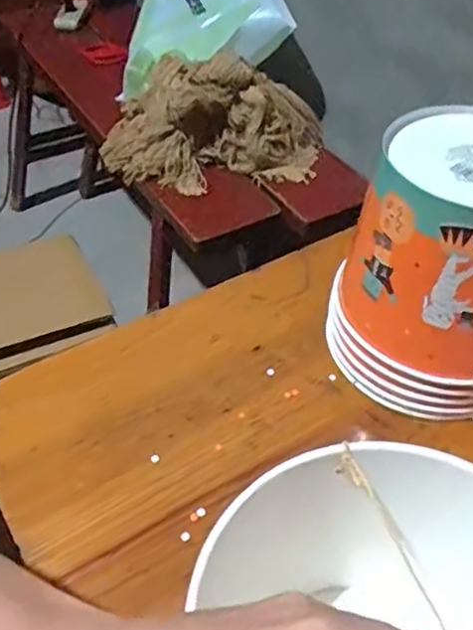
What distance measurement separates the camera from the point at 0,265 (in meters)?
0.941

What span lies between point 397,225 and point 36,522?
299 millimetres

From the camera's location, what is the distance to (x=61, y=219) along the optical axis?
70.33 inches

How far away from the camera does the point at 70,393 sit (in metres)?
0.485

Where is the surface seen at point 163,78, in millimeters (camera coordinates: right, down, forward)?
(-115, -372, 981)

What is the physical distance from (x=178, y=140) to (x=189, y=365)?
1.960ft

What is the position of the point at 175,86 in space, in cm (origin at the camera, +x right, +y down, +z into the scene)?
(-9.4, -35.3, 96.4)

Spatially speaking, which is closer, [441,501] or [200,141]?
[441,501]

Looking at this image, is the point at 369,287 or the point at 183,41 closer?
the point at 369,287

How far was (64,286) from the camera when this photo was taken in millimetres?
955

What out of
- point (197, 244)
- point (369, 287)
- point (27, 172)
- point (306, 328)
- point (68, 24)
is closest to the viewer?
point (369, 287)

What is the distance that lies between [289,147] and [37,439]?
740 mm

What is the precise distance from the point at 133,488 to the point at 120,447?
34mm

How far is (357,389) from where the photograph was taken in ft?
1.591

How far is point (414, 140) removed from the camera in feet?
1.371

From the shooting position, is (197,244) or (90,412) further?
(197,244)

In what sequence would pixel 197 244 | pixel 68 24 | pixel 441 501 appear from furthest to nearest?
1. pixel 68 24
2. pixel 197 244
3. pixel 441 501

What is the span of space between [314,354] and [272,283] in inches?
3.68

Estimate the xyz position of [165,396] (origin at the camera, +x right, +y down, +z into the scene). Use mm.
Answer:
(-54, 62, 483)

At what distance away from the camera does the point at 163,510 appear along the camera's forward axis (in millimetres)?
419

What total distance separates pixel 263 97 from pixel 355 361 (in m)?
0.633

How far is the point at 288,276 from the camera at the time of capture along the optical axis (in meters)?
0.578

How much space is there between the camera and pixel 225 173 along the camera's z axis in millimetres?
1023
